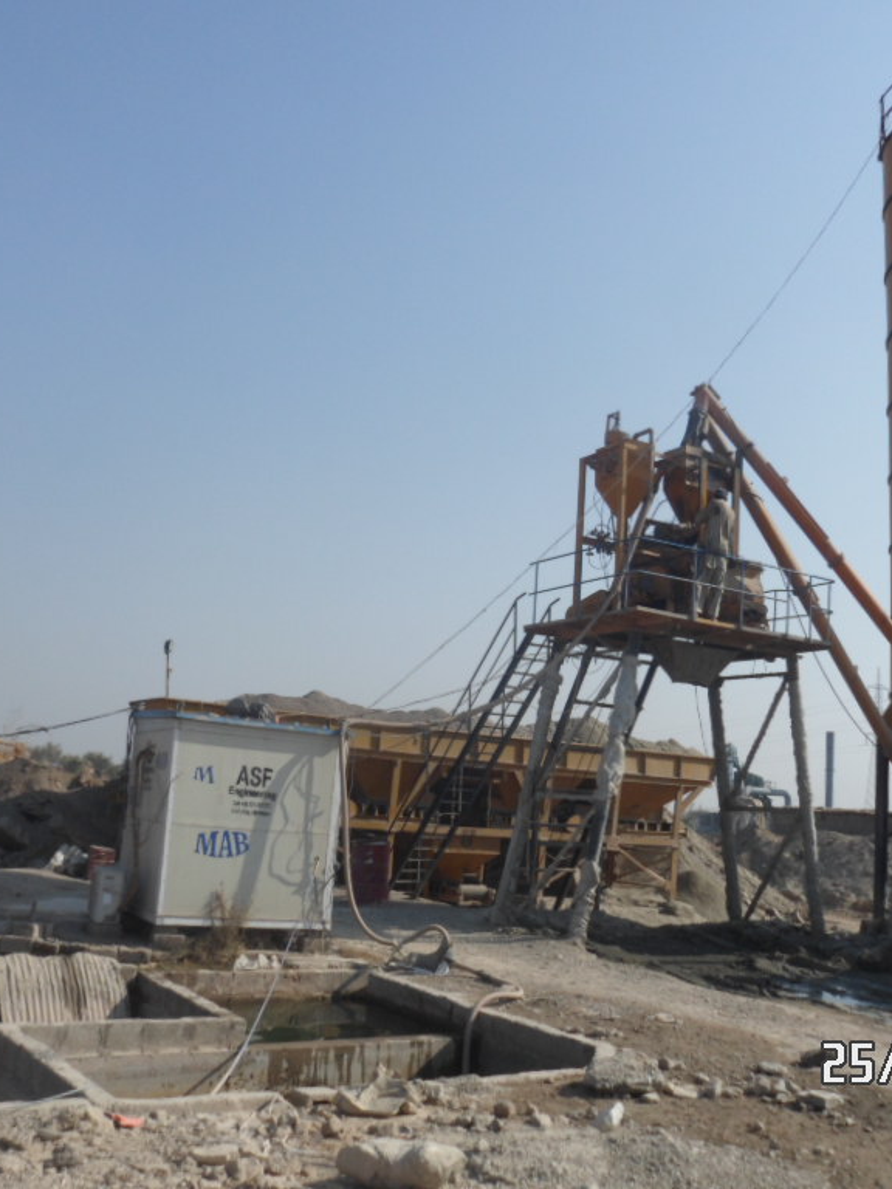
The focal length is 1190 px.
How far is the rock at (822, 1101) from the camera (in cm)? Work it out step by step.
Edge pixels: (798, 1097), (844, 1105)
Real size: about 25.5 cm
Size in the image = sqrt((844 - 798)^2 + (1105 - 1097)^2) = 47 px
Distance from the camera = focal length * real size / size in the image = 1190 * 25.5 / 47 = 645.6 cm
